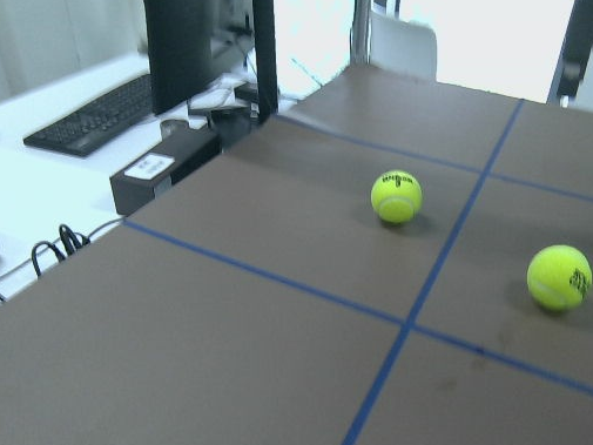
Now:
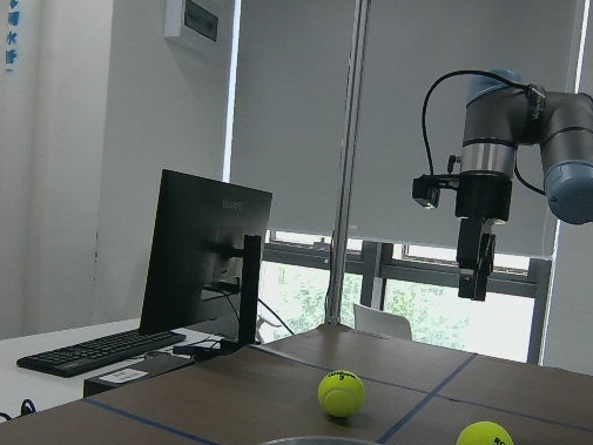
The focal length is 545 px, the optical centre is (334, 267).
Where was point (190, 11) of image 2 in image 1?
out of view
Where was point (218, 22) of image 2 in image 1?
out of view
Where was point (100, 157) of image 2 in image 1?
out of view
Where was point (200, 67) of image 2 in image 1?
out of view
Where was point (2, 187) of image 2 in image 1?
out of view
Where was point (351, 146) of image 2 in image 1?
out of view
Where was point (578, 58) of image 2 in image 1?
out of view
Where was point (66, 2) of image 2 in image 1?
out of view
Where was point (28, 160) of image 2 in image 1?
out of view
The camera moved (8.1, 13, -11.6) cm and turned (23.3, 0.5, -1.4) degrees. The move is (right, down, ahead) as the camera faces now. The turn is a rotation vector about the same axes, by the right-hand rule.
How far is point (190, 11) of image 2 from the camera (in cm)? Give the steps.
Match in image 1: out of view, so can't triangulate
Depth: about 259.1 cm
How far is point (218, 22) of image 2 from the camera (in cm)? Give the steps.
Match in image 1: out of view, so can't triangulate
Depth: about 279.8 cm
